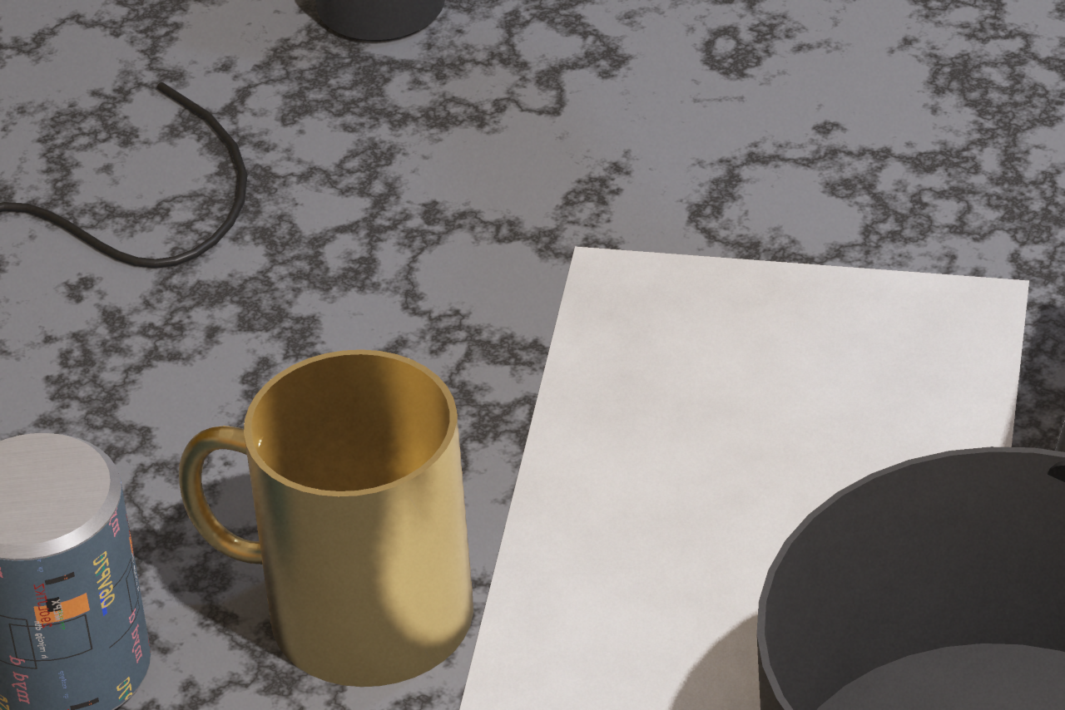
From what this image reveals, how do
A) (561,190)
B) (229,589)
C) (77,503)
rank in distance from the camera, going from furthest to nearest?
(561,190) → (229,589) → (77,503)

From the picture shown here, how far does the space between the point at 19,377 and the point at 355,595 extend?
27.3 cm

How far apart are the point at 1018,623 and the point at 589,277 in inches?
12.25

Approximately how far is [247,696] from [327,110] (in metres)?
0.402

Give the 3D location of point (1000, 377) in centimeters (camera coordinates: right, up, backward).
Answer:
(21.7, -1.0, -166.3)

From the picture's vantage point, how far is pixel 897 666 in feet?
5.012

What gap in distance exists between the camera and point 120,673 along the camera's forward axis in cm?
152.3

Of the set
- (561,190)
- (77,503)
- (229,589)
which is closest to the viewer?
(77,503)

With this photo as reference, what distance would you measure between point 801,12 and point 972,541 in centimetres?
46.3

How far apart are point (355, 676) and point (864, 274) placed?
1.138 feet

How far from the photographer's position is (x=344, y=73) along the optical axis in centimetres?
185.8

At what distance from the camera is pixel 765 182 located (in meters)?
1.777

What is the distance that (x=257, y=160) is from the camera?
180.9 cm

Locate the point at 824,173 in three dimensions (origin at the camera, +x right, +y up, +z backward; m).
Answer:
(0.145, 0.090, -1.780)

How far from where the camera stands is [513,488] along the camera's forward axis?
64.00 inches

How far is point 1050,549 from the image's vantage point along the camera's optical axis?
1.493m

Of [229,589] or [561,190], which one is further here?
[561,190]

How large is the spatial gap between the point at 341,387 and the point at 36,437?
132 mm

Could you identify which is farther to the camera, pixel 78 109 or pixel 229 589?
pixel 78 109

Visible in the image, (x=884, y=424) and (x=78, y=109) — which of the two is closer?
(x=884, y=424)

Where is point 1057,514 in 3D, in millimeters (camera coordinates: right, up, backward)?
(216, -66, -1479)

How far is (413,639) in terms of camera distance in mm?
1528

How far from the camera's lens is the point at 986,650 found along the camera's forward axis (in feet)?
5.026
